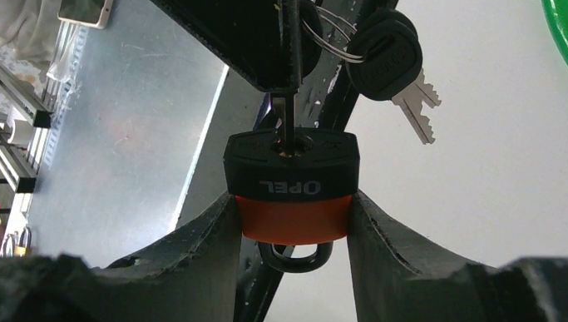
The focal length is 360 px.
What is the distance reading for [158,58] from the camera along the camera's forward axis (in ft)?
1.408

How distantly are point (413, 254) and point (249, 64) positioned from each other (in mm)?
63

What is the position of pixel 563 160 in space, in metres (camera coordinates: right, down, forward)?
(0.152, 0.000, 0.188)

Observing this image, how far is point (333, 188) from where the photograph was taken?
12.0 centimetres

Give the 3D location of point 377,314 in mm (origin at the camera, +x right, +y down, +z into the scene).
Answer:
(24, 39, 91)

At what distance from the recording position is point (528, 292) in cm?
3.6

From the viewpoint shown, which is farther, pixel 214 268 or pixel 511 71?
pixel 511 71

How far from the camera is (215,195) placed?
346mm

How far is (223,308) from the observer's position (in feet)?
0.355

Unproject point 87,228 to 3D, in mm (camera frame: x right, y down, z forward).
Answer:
(-270, 93, 501)

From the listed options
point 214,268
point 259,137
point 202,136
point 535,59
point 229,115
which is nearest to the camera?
point 214,268

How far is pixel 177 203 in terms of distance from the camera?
15.09 inches

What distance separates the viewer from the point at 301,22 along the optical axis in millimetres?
97

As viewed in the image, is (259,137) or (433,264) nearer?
(433,264)

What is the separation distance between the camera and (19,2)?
0.702 m

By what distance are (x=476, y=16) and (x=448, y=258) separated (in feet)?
0.665

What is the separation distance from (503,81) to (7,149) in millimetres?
817

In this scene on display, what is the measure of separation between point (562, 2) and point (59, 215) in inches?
25.44

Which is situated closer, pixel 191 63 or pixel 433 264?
pixel 433 264

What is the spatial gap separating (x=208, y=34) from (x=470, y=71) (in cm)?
19.0

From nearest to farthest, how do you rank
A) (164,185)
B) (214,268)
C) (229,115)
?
1. (214,268)
2. (229,115)
3. (164,185)

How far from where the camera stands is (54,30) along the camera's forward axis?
2.346ft
